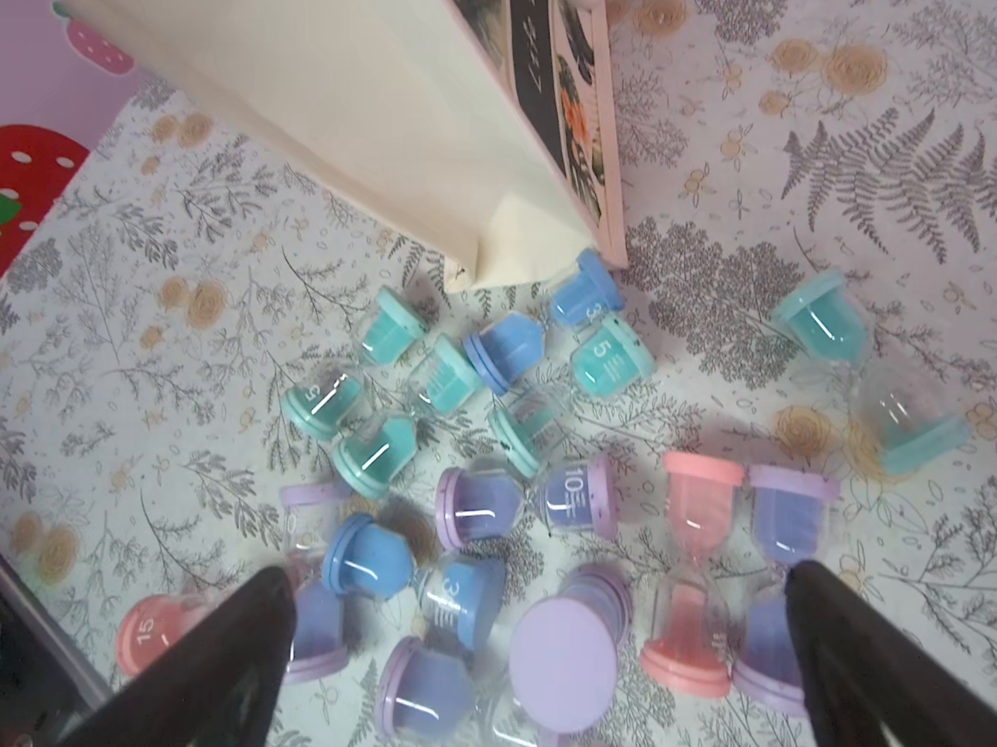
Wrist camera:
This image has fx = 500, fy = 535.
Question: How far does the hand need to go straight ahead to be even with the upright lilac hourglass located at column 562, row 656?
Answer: 60 mm

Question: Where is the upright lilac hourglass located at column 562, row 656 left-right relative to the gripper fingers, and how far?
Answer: Right by 9 mm

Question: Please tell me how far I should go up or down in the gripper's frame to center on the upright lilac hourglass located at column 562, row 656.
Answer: Down by 118 mm

